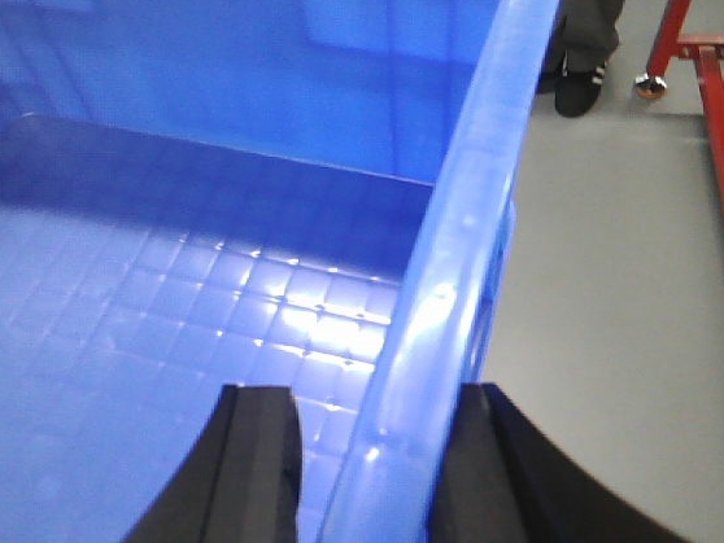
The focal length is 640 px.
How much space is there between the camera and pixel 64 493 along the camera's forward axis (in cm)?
25.9

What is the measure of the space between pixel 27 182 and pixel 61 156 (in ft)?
0.077

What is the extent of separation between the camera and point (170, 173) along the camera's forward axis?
0.337 m

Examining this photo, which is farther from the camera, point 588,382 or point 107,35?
point 588,382

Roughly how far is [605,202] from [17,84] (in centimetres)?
109.1

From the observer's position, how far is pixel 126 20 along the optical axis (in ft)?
1.105

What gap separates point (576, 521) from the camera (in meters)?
0.075

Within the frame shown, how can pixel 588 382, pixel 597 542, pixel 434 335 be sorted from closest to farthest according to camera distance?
1. pixel 597 542
2. pixel 434 335
3. pixel 588 382

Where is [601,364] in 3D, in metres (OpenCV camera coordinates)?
(0.396, 0.155, 1.073)

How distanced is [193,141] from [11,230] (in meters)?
0.108

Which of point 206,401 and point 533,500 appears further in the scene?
point 206,401

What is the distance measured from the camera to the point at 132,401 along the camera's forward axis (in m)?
0.277

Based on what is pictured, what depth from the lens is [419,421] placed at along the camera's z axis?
4.25 inches

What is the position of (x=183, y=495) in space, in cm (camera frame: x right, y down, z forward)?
(-2.3, 2.9, 8.4)

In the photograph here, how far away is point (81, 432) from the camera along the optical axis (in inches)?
10.43

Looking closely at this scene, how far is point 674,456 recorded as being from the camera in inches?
39.96

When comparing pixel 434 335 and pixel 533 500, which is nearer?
pixel 533 500

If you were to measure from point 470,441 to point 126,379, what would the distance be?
219 millimetres

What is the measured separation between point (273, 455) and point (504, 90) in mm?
117

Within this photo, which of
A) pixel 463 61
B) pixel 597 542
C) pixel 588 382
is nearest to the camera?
pixel 597 542

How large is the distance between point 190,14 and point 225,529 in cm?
30.6

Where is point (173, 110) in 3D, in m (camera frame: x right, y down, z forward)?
(-0.103, -0.088, 0.348)

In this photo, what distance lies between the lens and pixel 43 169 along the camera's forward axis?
36.7cm
